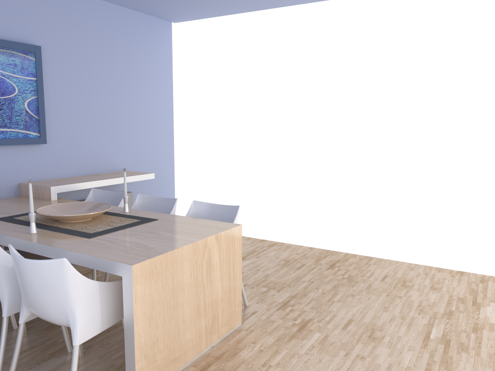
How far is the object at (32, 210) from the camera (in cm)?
261.8
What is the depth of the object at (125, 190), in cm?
326.4
